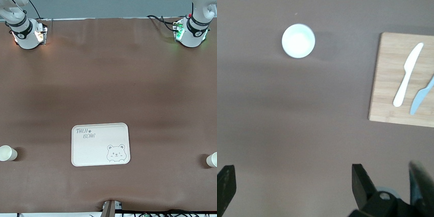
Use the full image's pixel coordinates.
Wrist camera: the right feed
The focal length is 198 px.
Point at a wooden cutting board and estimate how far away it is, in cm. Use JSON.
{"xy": [420, 81], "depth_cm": 51.7}
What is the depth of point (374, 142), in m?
0.57
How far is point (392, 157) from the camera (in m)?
0.58
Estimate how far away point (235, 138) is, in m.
0.61
